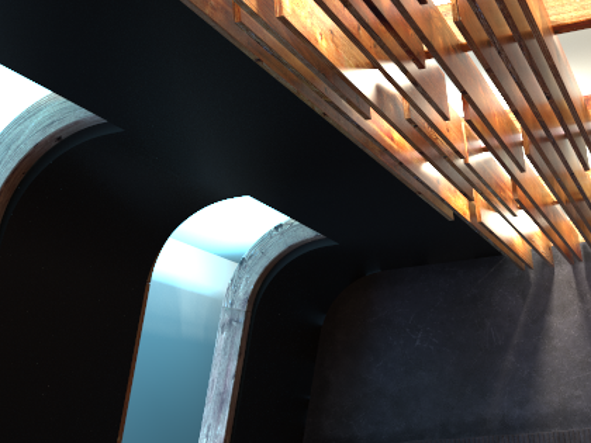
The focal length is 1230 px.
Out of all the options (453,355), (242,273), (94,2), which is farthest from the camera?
(453,355)

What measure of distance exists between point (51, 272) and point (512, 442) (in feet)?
15.2

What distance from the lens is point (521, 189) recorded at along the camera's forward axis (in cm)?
666

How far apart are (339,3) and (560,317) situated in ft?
19.4

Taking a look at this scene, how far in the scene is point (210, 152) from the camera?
5821 mm

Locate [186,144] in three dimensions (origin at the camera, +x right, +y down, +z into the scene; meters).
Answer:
(-0.50, -0.36, 5.64)

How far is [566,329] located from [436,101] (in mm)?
4831

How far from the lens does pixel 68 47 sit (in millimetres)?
4262

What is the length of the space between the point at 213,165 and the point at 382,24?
2.04 m

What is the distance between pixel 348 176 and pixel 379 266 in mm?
3183

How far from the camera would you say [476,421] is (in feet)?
31.1

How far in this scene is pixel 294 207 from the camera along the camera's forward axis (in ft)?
23.5

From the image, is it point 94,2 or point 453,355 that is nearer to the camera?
point 94,2

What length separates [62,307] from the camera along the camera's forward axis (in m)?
6.03

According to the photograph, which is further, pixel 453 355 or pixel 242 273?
pixel 453 355

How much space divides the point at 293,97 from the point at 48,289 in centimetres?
164

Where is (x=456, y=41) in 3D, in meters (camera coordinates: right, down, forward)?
(0.61, -0.69, 4.76)

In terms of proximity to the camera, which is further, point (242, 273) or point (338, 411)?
point (338, 411)

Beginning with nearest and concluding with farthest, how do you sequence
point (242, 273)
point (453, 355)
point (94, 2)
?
point (94, 2) < point (242, 273) < point (453, 355)

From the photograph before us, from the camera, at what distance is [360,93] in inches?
186

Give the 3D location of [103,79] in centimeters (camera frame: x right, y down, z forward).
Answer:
(-73, -54, 464)

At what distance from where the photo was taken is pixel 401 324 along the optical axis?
9.79 metres

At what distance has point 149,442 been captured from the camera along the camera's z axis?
9.46 m
